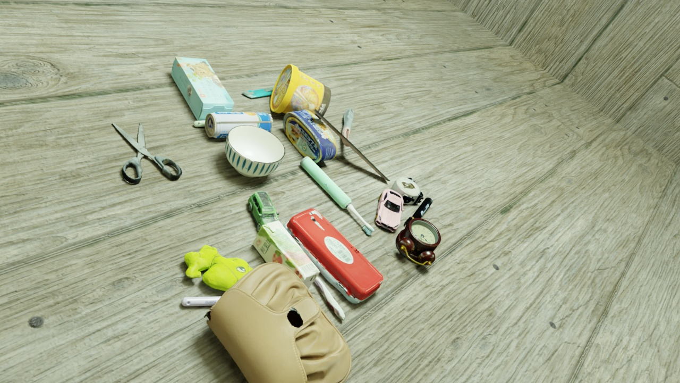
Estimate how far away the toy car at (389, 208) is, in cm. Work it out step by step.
Opposite edges: (393, 190), (386, 230)
True size ~ 8.9 cm
Size in the image = sqrt((393 - 386)**2 + (230 - 190)**2) = 41 px
Focal length ~ 490 px
Depth = focal length * true size / size in the image = 490 * 8.9 / 41 = 106.4 cm
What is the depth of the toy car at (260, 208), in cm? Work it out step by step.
Opposite edges: (253, 193), (268, 223)
True size ~ 6.1 cm
Size in the image = sqrt((268 - 253)**2 + (223 - 193)**2) = 34 px
Depth = focal length * true size / size in the image = 490 * 6.1 / 34 = 87.9 cm
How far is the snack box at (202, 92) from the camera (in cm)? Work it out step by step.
Opposite edges: (180, 57), (213, 112)
True size ~ 14.2 cm
Size in the image = sqrt((213 - 180)**2 + (112 - 57)**2) = 64 px
Depth = focal length * true size / size in the image = 490 * 14.2 / 64 = 108.7 cm
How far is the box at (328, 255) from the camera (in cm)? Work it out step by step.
Opposite edges: (293, 216), (372, 295)
True size ~ 20.3 cm
Size in the image = sqrt((372 - 293)**2 + (295 - 216)**2) = 112 px
Depth = focal length * true size / size in the image = 490 * 20.3 / 112 = 88.8 cm
